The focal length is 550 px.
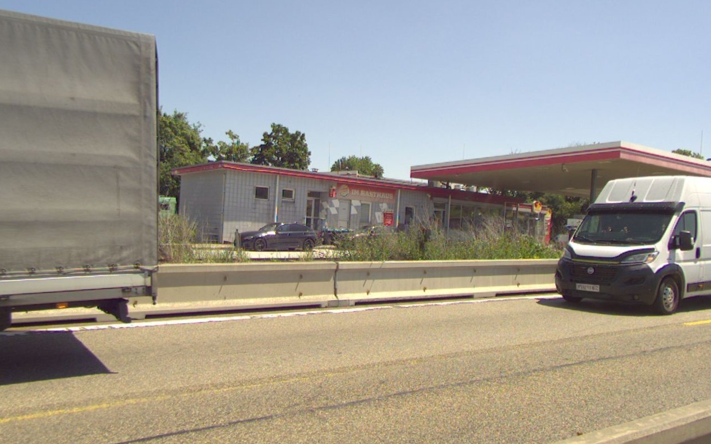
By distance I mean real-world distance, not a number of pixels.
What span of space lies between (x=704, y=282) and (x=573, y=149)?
19253mm

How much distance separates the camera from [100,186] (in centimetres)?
501

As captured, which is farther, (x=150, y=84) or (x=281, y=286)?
(x=281, y=286)

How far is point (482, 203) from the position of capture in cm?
4529

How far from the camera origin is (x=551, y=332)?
8.37 meters

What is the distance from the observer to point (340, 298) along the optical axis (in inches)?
411

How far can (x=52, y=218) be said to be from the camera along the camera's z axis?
15.6ft

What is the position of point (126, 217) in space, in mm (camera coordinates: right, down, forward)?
(-2242, -42, 5153)

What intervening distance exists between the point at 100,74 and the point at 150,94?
502 mm

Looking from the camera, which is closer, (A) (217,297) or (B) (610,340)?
(B) (610,340)

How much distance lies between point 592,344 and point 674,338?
4.87 ft

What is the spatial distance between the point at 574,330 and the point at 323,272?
422 cm

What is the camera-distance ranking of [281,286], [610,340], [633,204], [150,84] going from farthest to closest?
[633,204], [281,286], [610,340], [150,84]

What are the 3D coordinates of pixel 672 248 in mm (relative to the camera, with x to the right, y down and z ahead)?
(6068, 491, 11530)

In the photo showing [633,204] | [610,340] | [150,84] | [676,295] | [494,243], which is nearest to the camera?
[150,84]

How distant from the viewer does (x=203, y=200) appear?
568cm

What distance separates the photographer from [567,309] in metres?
10.6

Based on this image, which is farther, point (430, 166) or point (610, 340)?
point (430, 166)

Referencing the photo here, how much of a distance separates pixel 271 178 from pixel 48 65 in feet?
92.3

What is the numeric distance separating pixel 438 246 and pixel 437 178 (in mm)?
30955

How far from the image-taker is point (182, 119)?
5.48 meters

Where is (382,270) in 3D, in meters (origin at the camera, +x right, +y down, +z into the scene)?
(0.51, 0.93, 11.17)

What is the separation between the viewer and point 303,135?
6147cm
